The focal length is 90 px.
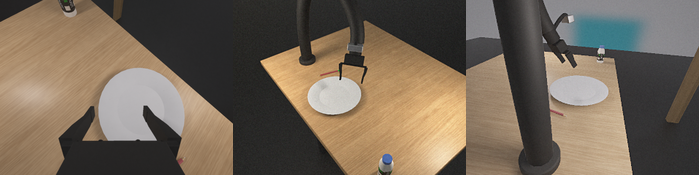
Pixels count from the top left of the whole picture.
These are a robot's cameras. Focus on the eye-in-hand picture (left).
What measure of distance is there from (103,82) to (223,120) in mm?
385

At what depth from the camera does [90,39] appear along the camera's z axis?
0.952ft

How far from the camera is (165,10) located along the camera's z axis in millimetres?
1630

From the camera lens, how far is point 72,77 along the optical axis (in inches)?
10.05

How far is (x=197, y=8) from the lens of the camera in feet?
5.661

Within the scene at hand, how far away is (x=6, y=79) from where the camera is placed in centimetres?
23.7

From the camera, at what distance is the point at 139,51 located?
0.973 feet

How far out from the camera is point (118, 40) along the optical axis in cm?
29.9

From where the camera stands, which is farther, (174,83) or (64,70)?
(174,83)

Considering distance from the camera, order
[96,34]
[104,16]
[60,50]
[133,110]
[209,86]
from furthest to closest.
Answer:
[209,86] → [104,16] → [96,34] → [60,50] → [133,110]

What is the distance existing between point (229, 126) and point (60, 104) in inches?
19.81

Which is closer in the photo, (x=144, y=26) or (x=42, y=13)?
(x=42, y=13)

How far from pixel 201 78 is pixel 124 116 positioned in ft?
5.701

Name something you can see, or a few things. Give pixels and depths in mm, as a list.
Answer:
- plate (131, 101): 250 mm

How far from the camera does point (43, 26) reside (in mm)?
286

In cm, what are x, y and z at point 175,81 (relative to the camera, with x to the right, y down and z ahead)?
(19.1, -1.8, 28.2)

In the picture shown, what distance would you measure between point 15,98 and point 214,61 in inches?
91.27

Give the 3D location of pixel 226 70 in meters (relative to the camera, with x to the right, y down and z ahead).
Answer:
(1.810, -0.280, 1.434)
